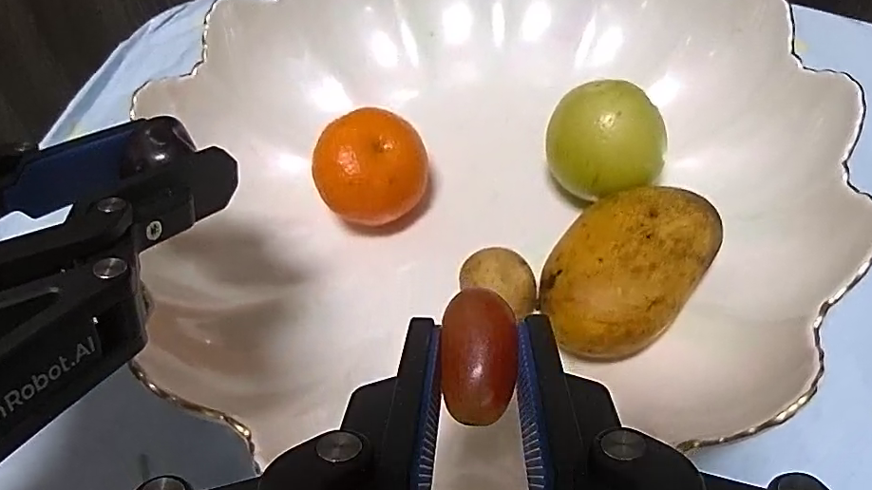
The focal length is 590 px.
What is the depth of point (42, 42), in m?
0.40
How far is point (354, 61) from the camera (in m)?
0.29
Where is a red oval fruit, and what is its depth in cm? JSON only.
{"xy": [479, 355], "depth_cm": 11.3}
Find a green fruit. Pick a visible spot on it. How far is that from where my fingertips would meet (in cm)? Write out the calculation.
Where the fingertips would meet: pixel (481, 341), depth: about 12.9 cm
Green fruit: pixel (604, 140), depth: about 20.9 cm
Ahead = object depth - fingertip depth = 20.9 - 12.9 = 8.0 cm
Right of the fingertips: about 4.5 cm
Down from the fingertips: about -5.1 cm
Straight-line distance = sqrt(ahead^2 + right^2 + down^2) = sqrt(8.0^2 + 4.5^2 + (-5.1)^2) = 10.5 cm
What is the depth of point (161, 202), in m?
0.13
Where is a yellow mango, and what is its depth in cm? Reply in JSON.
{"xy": [631, 273], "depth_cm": 17.7}
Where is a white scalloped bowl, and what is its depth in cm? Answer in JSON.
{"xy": [498, 21], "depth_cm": 29.5}
